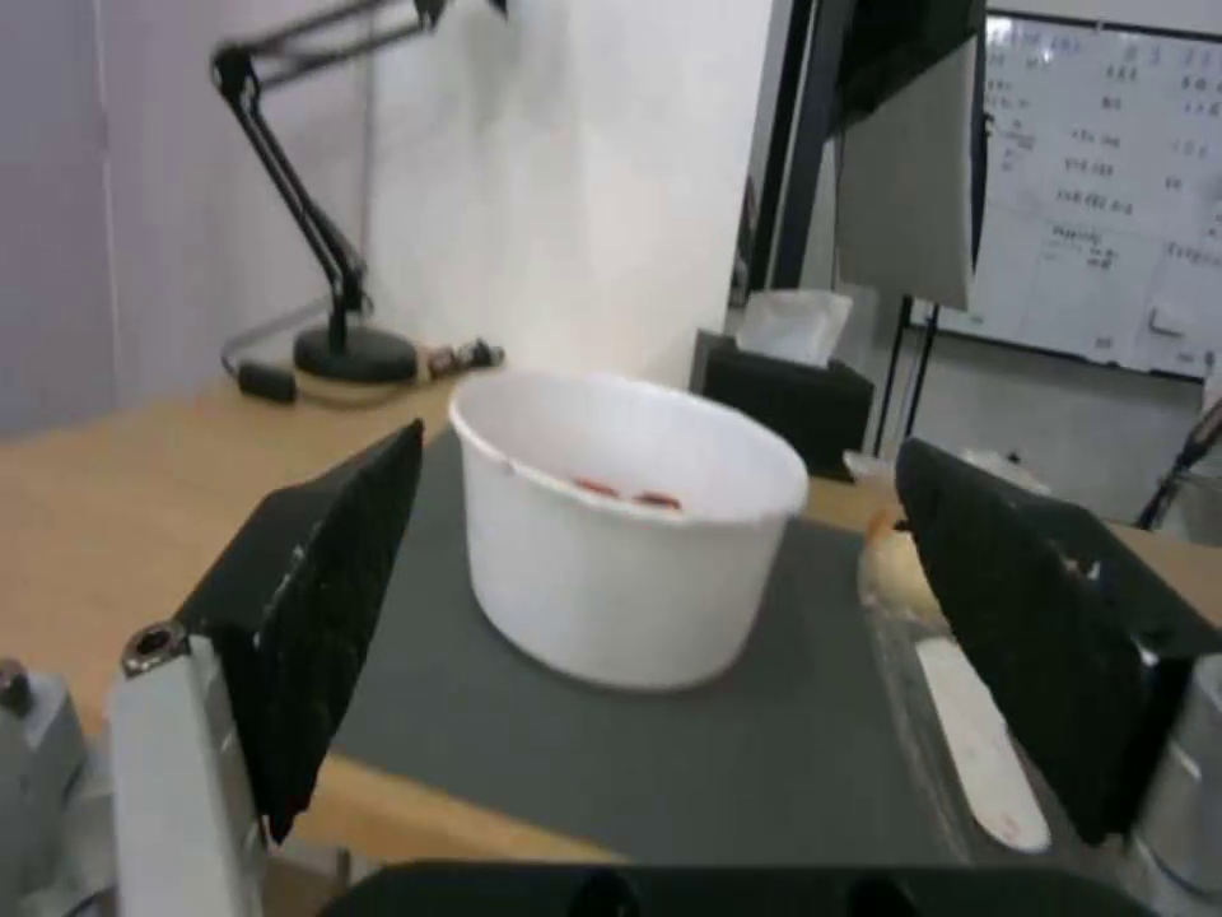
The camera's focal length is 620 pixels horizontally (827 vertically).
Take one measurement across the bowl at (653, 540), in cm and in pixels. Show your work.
True size ≈ 18.1 cm
Edge pixels: (465, 492), (770, 571)
Size in pixels = sqrt((770 - 465)^2 + (571 - 492)^2) = 315 px
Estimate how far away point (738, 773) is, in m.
0.312
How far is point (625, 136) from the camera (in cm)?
85.1
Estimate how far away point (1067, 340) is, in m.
2.806
